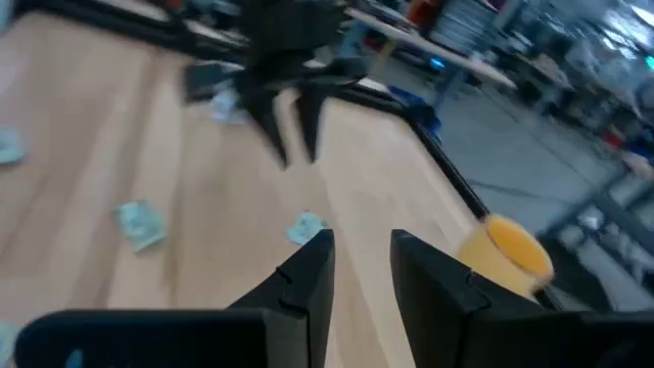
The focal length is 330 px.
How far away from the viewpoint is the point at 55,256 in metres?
0.26

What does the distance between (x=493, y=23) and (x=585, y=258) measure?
211.2cm

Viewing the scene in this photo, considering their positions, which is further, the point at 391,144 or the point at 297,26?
the point at 391,144

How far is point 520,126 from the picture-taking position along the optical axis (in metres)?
5.08

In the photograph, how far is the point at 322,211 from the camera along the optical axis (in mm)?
431

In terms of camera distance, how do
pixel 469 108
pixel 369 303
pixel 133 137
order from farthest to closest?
1. pixel 469 108
2. pixel 133 137
3. pixel 369 303

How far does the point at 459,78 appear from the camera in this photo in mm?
3050

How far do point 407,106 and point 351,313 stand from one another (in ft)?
1.98

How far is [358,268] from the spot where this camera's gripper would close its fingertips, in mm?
285

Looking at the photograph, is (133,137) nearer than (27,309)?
No

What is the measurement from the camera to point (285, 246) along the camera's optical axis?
362mm

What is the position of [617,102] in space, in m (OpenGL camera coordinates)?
(3.853, 1.108, -4.367)

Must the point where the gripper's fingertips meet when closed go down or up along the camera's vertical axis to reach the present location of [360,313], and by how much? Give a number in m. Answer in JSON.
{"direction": "down", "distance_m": 0.112}

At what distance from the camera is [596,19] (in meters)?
4.29

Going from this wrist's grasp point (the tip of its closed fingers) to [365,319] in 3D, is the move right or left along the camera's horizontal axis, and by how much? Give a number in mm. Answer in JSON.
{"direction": "right", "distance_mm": 27}

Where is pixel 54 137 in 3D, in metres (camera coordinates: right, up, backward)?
(-0.284, 0.050, -0.340)

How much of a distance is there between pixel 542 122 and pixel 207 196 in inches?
228.75

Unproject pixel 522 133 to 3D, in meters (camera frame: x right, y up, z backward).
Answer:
(2.905, 0.785, -4.920)

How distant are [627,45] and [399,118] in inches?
205.12

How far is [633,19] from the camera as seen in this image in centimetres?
409.1

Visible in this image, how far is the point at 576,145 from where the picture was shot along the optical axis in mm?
4735

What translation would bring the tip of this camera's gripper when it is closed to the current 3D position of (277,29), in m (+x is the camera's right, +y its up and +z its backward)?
(-0.054, 0.152, -0.172)

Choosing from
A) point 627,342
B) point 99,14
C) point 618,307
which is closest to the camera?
point 627,342

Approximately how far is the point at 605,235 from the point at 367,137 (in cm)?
312.3

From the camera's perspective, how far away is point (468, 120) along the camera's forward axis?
4301 mm

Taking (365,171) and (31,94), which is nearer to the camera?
(31,94)

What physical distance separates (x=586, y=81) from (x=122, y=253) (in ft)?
19.21
